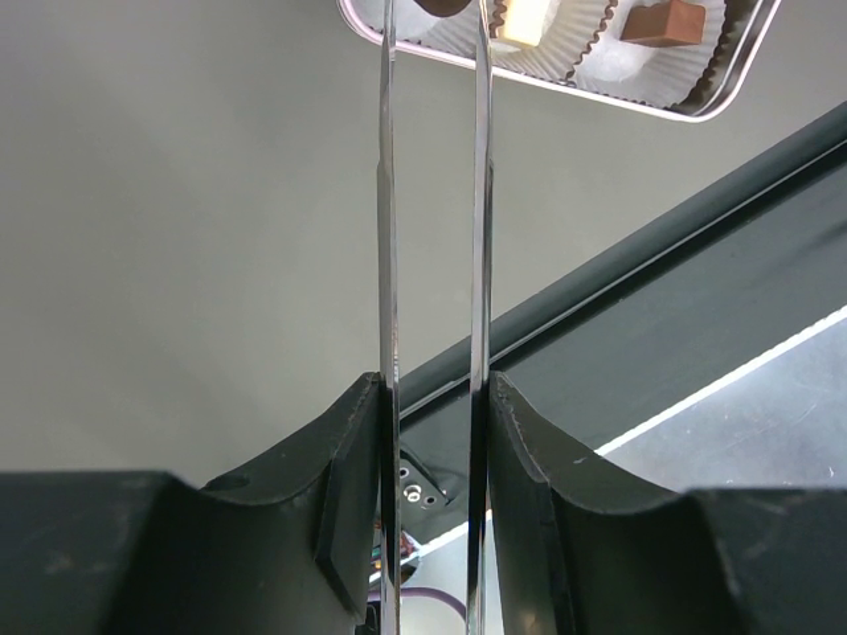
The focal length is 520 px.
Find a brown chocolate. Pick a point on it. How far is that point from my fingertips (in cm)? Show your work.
Where the fingertips would meet: at (433, 385), depth ~ 14.9 cm
Brown chocolate: at (675, 23), depth ~ 22.8 cm
Ahead = object depth - fingertip depth = 22.8 - 14.9 = 7.9 cm
Right of the fingertips ~ 10.9 cm
Down from the fingertips ~ -15.1 cm
Distance = sqrt(ahead**2 + right**2 + down**2) = sqrt(7.9**2 + 10.9**2 + (-15.1)**2) = 20.2 cm
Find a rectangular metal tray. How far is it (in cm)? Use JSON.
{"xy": [745, 27], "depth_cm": 22.8}
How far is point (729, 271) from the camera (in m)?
0.352
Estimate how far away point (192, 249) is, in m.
0.280
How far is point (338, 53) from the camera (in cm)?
24.5
